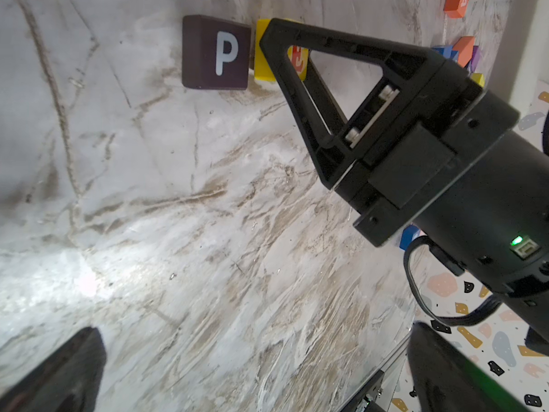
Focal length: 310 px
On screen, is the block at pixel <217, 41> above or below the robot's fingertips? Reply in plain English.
In the camera image, the block at pixel <217, 41> is above the robot's fingertips.

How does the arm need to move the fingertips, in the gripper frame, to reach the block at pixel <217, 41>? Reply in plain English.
Should be 0.7 inches left, 2.9 inches up and 3.3 inches forward.

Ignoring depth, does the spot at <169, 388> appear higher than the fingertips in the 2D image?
No.

